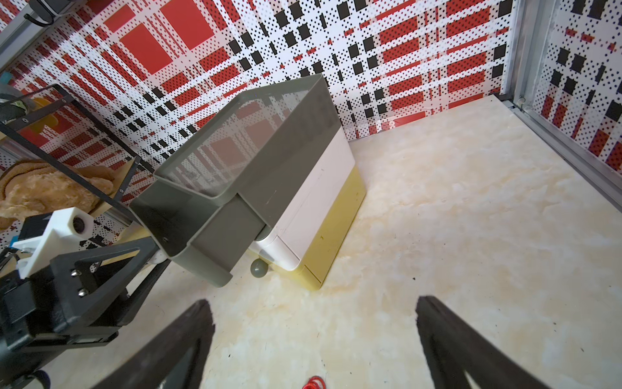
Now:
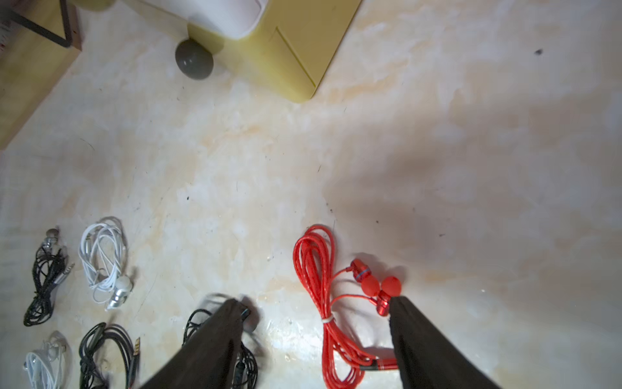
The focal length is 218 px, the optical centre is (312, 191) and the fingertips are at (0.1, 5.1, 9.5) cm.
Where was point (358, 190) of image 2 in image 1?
[340, 350]
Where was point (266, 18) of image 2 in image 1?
[301, 263]
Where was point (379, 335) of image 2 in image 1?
out of view
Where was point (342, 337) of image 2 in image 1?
out of view
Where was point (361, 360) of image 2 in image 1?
out of view
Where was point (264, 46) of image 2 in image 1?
[299, 272]
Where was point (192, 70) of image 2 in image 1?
[257, 273]
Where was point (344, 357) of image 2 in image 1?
out of view
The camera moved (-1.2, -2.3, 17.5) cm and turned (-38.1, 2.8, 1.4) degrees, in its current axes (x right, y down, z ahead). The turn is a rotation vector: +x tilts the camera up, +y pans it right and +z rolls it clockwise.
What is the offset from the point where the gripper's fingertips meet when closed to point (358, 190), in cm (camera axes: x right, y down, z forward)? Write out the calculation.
Match in image 1: (340, 350)
Lens distortion: small
Corrected for the turn = (340, 350) rotated by (38.1, -2.8, -1.4) degrees = (326, 183)
Shift in x = 326 - 358 = -32 px
Pixels from centre = 326 - 312 = 14 px
Depth = (focal length * move right - pixels from centre * move ahead) / shift = (218 * (-1.2) - 14 * 17.5) / (-32) = (-261.6 - 245) / (-32) = -506.6 / (-32) = 15.8 cm
Right of the camera = (x - centre x) * depth / focal length = (358 - 312) * 15.8 / 218 = 3.3 cm
Down from the camera = (y - centre y) * depth / focal length = (190 - 191) * 15.8 / 218 = -0.1 cm
From the fingertips = (right, down, depth) - fingertips = (3.3, -0.1, 15.8) - (0.1, 5.1, 9.5) = (3.2, -5.2, 6.3) cm
Between the fingers? no
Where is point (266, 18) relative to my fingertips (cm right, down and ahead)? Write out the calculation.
Match in image 1: (301, 263)
Lens distortion: small, but non-square pixels can throw off triangulation
Estimated depth ~ 10.9 cm
Right of the camera ~ -2.3 cm
Down from the camera ~ -8.1 cm
From the fingertips = (right, down, depth) - fingertips = (-2.3, -8.1, 10.9) - (0.1, 5.1, 9.5) = (-2.4, -13.2, 1.4) cm
Between the fingers? no
